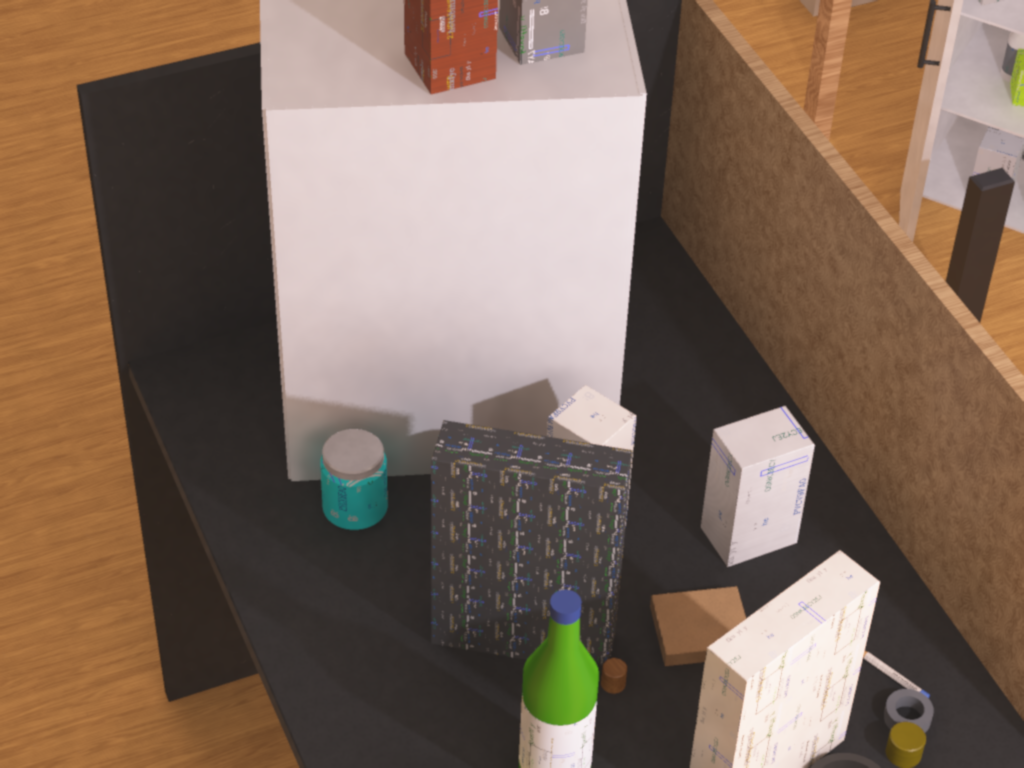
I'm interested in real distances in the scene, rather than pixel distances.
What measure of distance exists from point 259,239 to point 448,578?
0.571m

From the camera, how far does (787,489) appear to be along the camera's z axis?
249.4cm

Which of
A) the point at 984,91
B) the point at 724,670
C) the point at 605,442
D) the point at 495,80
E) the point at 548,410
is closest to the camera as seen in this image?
the point at 724,670

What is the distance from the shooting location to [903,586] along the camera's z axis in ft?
8.321

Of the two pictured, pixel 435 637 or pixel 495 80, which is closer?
pixel 495 80

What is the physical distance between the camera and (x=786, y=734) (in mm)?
2252

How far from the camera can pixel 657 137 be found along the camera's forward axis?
287.6 centimetres

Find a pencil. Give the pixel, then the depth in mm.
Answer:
[892,673], 2437 mm

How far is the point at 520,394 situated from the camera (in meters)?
2.557

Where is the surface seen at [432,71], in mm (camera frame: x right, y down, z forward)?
(-81, -318, 2229)

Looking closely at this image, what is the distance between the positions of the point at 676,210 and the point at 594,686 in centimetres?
91.8

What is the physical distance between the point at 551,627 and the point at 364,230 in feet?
1.627

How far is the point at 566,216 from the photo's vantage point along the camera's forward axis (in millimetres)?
2366

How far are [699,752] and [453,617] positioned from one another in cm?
33.4

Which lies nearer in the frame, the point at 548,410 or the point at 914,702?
the point at 914,702

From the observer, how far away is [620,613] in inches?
98.34

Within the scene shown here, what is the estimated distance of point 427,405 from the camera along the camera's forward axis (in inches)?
100.60

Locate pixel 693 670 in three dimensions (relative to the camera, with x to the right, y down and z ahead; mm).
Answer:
(202, 319, 2444)
